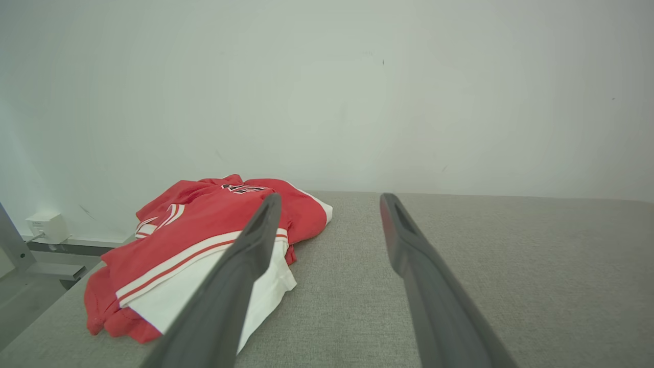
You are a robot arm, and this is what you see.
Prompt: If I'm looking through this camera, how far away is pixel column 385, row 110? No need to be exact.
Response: approx. 0.58 m

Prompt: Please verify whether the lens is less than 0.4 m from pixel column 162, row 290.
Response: yes

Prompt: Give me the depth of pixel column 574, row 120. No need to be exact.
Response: approx. 0.57 m

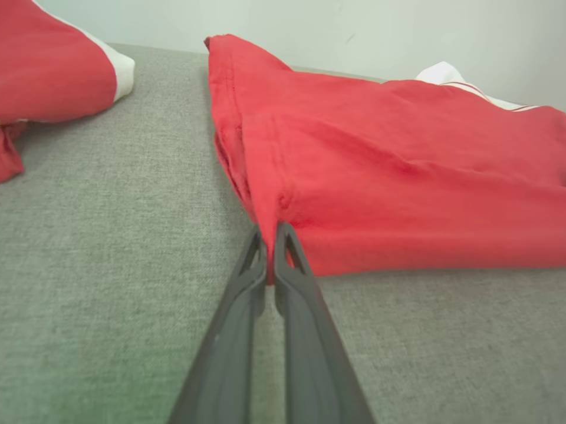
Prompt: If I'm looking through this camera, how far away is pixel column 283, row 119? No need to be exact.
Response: approx. 0.17 m

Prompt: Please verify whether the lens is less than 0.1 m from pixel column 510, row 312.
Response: no

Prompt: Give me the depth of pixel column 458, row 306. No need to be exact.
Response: approx. 0.14 m

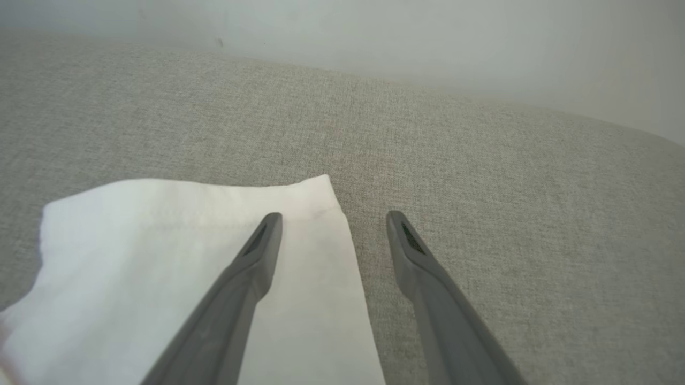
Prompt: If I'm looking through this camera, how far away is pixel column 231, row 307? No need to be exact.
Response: approx. 0.07 m

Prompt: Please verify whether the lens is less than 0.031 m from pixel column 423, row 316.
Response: no

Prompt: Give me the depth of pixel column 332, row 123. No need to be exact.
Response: approx. 0.14 m

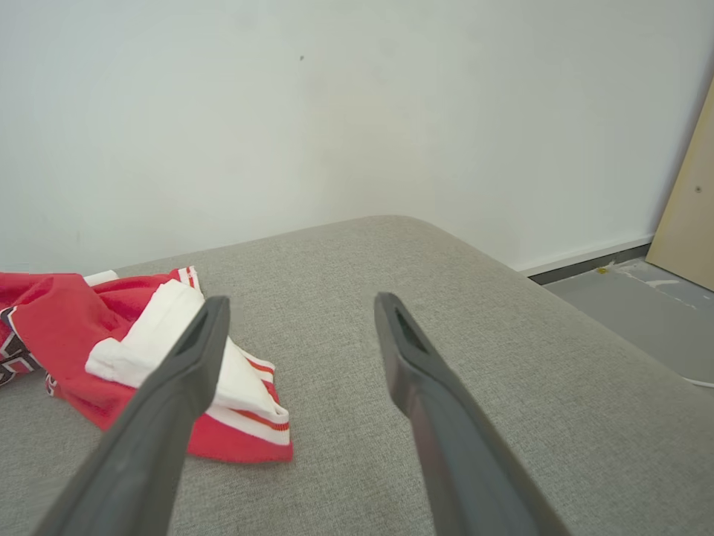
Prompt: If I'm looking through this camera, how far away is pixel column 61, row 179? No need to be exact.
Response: approx. 0.48 m

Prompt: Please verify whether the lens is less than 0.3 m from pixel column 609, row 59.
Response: no

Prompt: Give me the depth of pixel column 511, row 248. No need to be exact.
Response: approx. 0.83 m

